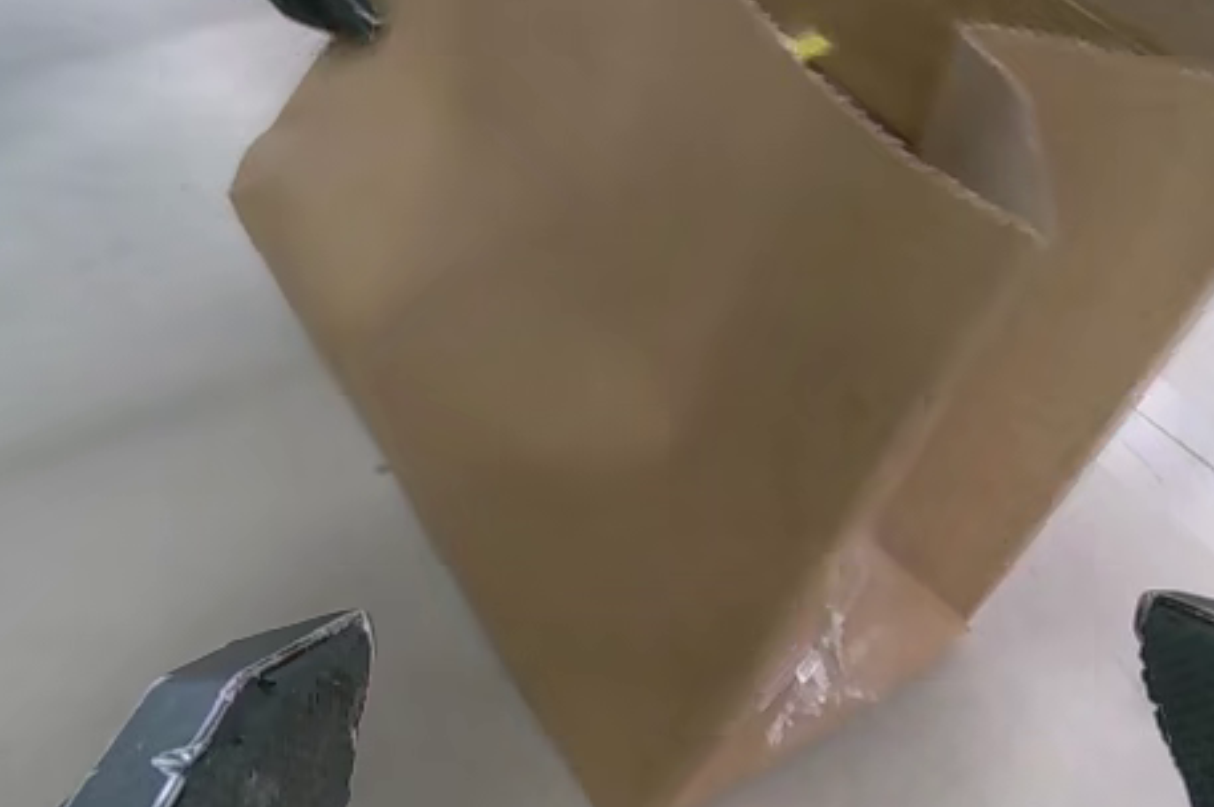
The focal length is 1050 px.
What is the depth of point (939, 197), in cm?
11.8
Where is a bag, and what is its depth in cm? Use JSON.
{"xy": [697, 391], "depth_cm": 15.9}
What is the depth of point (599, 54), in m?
0.17
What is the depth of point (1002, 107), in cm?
11.4
